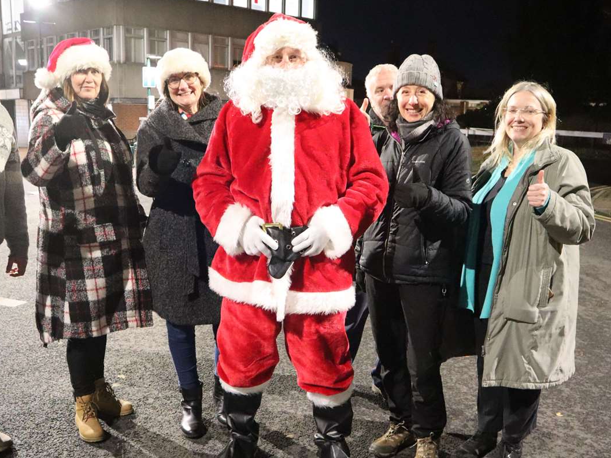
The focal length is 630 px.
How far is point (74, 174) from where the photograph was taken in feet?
11.2

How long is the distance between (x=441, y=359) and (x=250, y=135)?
1577mm

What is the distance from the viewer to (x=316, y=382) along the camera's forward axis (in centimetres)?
317

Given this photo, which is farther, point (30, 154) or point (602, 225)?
point (602, 225)

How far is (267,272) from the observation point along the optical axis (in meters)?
3.08

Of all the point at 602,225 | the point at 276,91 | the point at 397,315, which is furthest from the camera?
the point at 602,225

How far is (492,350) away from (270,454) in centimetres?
135

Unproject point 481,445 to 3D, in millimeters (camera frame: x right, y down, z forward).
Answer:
(998, 1226, 3580)

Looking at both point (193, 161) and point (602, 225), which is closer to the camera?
point (193, 161)

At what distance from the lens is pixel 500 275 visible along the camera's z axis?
10.9ft

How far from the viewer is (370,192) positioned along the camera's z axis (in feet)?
10.2

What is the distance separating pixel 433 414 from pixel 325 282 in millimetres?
1014

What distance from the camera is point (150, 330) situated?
5.67 meters

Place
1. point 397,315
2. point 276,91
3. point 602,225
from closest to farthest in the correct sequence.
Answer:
1. point 276,91
2. point 397,315
3. point 602,225

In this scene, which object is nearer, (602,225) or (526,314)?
(526,314)

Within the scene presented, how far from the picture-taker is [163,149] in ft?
11.7

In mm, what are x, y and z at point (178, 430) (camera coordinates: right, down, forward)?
(-770, 1222, 3746)

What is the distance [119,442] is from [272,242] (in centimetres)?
163

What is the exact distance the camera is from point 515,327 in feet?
10.7

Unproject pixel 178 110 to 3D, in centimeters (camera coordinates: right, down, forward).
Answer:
(-75, -70, 372)

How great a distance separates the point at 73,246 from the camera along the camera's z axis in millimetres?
3490

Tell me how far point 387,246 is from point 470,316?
25.0 inches

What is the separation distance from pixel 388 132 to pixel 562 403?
2260 mm
